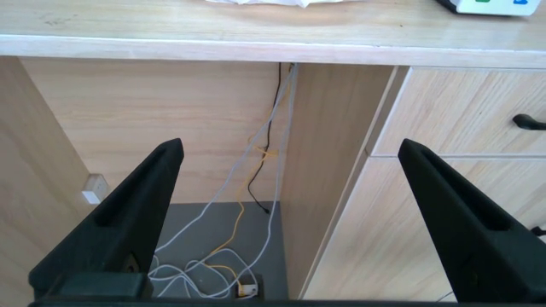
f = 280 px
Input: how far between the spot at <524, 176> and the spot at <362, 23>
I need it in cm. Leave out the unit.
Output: 33.1
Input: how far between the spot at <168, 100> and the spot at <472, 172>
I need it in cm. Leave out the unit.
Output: 77.4
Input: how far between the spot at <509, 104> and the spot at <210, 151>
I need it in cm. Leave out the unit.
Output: 85.7
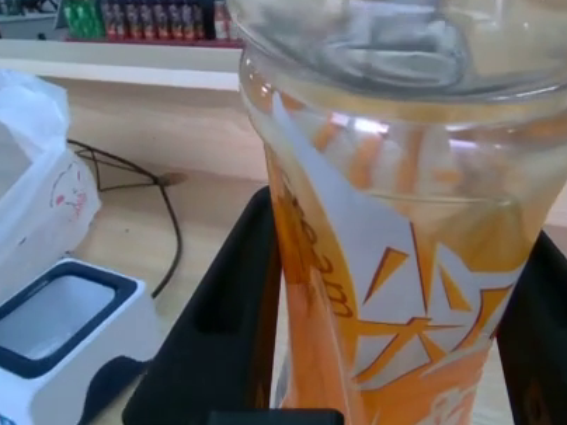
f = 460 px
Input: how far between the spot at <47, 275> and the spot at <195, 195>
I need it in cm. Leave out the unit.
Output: 28.2
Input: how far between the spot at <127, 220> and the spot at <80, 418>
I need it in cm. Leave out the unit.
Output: 31.3
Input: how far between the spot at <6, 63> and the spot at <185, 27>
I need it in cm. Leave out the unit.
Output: 156.5
